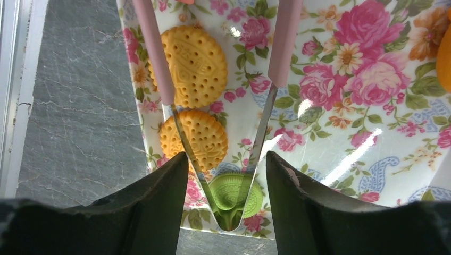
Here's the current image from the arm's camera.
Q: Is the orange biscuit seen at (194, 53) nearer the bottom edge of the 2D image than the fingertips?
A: No.
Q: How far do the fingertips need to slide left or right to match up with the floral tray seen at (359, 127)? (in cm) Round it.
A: 9 cm to the right.
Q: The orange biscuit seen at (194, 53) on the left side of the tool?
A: Yes.
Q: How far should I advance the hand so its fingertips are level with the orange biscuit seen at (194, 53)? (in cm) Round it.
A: 3 cm.
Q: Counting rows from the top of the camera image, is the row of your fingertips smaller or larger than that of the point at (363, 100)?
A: Larger.
